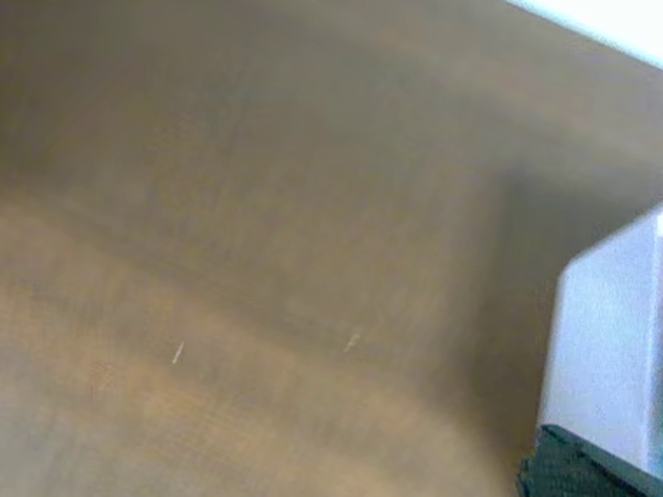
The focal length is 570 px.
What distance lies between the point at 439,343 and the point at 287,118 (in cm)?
19.7

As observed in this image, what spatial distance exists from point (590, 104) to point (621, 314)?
9.87 inches

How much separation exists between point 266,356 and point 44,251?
0.493 ft

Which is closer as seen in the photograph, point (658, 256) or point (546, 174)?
point (658, 256)

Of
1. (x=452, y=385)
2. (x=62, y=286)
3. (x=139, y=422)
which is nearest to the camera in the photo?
(x=139, y=422)

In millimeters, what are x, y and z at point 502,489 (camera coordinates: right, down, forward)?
(100, 143, 348)

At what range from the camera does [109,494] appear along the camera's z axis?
11.07 inches

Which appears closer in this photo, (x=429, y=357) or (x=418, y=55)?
(x=429, y=357)

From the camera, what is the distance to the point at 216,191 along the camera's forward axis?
1.255ft

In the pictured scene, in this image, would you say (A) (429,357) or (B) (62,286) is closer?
(B) (62,286)

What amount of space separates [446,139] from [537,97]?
11.1cm

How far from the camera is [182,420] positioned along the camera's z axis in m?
0.309

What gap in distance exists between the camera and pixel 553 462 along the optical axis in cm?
9.2

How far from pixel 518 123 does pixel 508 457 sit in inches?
10.78

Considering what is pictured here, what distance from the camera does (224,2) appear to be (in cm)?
46.7

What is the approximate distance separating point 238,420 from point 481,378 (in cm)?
16.0

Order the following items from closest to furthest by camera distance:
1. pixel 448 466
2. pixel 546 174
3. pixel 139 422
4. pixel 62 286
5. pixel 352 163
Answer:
pixel 139 422
pixel 62 286
pixel 448 466
pixel 352 163
pixel 546 174

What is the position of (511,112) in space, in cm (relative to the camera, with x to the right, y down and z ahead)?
(14.9, -11.3, 50.1)

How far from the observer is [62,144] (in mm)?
364

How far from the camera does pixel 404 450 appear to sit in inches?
13.41

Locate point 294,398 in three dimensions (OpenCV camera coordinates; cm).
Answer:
(-2.2, 8.8, 33.4)

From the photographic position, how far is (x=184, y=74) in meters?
0.420

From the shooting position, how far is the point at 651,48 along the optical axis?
584 mm
